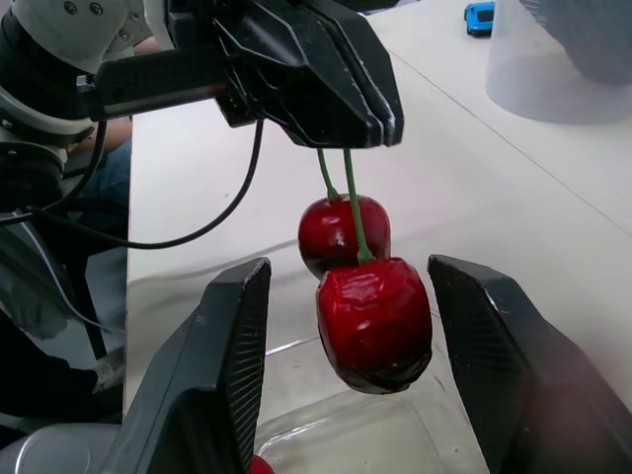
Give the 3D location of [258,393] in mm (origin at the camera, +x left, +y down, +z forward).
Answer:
(14, 37, 92)

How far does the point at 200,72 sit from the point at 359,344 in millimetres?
97

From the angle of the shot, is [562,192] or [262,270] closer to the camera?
[262,270]

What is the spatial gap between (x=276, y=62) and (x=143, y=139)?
1.610 ft

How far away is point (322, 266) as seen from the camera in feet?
0.362

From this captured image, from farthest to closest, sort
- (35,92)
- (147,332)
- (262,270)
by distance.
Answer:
(147,332) > (35,92) > (262,270)

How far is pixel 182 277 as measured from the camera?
1.100 ft

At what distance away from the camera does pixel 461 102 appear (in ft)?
1.486

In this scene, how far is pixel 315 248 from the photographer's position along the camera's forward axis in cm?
10.9

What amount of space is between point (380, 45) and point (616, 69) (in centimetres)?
40.9

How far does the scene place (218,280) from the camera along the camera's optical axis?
0.295 ft

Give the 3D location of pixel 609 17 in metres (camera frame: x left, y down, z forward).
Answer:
(-0.252, -0.190, 0.331)

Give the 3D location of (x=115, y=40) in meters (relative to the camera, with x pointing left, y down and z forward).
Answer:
(0.102, -0.099, 0.194)

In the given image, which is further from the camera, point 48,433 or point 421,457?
point 48,433

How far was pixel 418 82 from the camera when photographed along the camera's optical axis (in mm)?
496

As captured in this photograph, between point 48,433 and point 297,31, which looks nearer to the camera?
point 297,31

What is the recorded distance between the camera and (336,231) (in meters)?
0.105

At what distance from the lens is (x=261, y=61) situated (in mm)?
86

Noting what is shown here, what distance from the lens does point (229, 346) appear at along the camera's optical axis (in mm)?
70

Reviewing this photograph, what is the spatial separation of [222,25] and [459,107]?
1.315ft

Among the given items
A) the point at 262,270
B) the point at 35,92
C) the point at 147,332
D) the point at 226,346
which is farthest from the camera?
the point at 147,332

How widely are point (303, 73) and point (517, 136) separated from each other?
39.1cm

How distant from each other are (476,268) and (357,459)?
0.176 m
